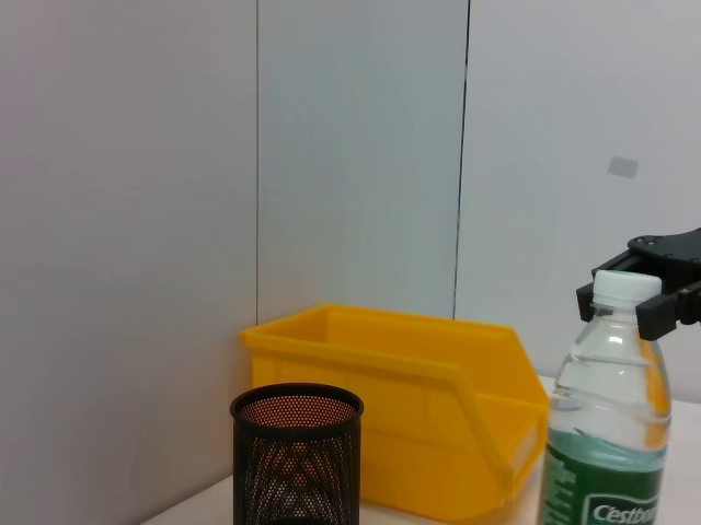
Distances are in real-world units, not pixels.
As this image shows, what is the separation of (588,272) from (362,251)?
30.2 cm

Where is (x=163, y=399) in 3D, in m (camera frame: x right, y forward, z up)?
(-0.129, 0.484, -0.097)

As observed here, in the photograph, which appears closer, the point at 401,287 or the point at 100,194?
the point at 100,194

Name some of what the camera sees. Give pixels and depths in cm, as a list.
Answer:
- pen holder (296,454): 38.1 cm
- trash can (417,439): 47.2 cm
- bottle (608,439): 34.2 cm

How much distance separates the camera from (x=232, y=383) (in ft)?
1.79

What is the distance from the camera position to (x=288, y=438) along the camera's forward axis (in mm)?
378

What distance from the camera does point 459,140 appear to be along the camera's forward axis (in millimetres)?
876

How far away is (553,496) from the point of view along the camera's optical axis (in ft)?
1.19

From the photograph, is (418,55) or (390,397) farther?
(418,55)

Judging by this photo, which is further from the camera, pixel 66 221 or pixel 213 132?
pixel 213 132

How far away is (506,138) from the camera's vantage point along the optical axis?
0.85 meters

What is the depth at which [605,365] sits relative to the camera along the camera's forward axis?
1.140ft

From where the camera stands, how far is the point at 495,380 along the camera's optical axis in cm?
57.3

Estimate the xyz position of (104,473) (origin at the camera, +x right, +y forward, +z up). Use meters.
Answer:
(-0.158, 0.446, -0.138)

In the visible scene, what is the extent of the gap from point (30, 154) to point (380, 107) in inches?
15.84

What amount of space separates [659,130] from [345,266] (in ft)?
1.29

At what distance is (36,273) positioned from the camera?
1.287 feet

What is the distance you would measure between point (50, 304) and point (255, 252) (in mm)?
189
